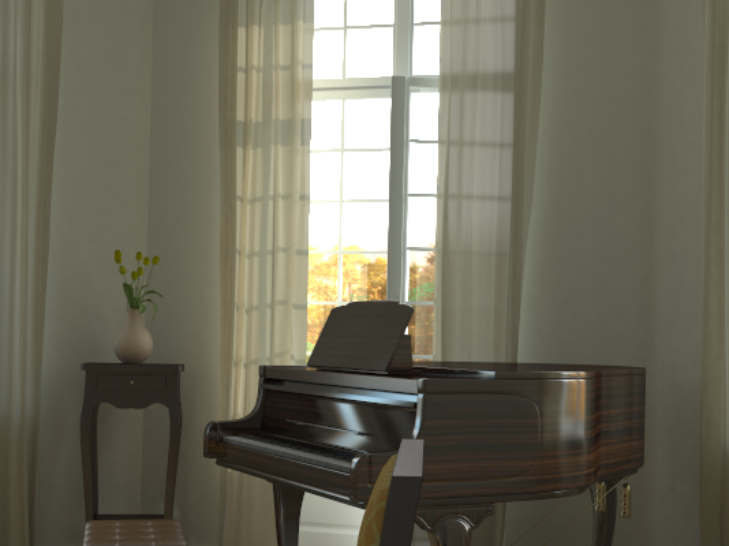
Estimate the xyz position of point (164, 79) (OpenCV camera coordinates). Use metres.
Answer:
(-1.13, -1.09, 6.96)

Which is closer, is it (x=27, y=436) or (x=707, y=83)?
(x=707, y=83)

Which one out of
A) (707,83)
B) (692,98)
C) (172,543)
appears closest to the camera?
(172,543)

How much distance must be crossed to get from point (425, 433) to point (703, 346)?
184 cm

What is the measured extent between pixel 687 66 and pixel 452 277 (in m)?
1.54

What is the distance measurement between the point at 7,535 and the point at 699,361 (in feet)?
11.9

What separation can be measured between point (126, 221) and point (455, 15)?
218cm

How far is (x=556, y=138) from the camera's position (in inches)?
245

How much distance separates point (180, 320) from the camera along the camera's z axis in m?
6.84

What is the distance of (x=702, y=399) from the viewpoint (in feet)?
17.4

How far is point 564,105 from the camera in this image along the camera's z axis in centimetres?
622

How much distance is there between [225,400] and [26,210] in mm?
1450

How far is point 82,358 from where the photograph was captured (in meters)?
6.75

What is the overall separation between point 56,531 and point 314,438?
8.16ft

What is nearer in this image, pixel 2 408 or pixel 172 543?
pixel 172 543

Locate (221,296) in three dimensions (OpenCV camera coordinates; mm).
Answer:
(-768, 131, 6567)

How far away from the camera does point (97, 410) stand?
21.8ft

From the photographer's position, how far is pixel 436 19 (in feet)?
22.3

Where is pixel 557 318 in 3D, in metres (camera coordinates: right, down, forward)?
(0.99, 0.23, 6.17)

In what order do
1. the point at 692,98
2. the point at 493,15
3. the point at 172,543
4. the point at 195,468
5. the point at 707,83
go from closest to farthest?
1. the point at 172,543
2. the point at 707,83
3. the point at 692,98
4. the point at 493,15
5. the point at 195,468

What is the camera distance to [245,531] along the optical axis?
21.2ft

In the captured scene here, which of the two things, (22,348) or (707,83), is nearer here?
(707,83)

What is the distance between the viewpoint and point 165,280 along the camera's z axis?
271 inches
